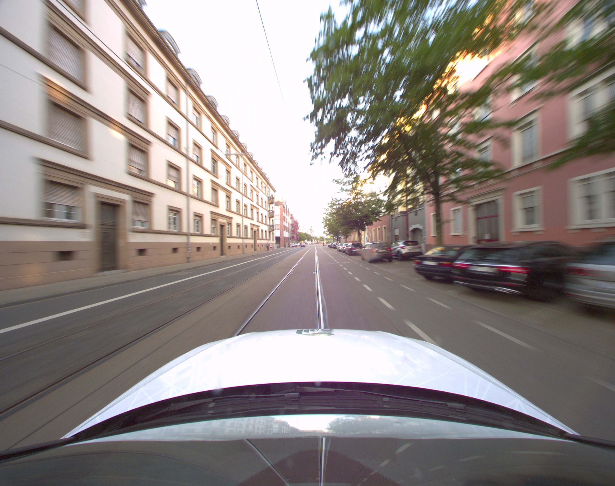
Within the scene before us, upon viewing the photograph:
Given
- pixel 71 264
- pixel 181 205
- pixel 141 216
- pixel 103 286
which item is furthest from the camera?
pixel 181 205

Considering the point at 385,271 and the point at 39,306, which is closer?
the point at 39,306

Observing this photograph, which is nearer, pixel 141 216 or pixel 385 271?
pixel 385 271

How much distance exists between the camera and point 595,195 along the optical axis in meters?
8.70

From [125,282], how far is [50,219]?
11.8ft

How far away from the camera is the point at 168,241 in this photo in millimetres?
16436

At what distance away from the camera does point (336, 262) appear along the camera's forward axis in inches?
697

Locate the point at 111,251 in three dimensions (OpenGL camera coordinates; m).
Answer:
(-10.57, -0.51, -12.13)

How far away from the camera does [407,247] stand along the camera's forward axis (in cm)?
1658

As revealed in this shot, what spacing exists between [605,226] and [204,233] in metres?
24.8

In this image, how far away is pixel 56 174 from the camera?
9362 millimetres

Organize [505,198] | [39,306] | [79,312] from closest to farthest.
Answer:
1. [79,312]
2. [39,306]
3. [505,198]

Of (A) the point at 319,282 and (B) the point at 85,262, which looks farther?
(B) the point at 85,262

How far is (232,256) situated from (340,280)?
20284 mm

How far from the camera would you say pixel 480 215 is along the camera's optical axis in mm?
15657

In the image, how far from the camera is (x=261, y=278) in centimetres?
992

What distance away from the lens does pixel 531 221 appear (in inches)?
466

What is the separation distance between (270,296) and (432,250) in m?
6.70

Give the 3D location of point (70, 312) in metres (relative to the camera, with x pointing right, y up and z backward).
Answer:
(-5.63, -1.64, -5.38)

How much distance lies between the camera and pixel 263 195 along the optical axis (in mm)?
47324

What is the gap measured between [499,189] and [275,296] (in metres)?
14.2

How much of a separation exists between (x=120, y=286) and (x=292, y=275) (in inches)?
270

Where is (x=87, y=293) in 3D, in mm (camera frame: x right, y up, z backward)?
(-7520, -1726, -7712)
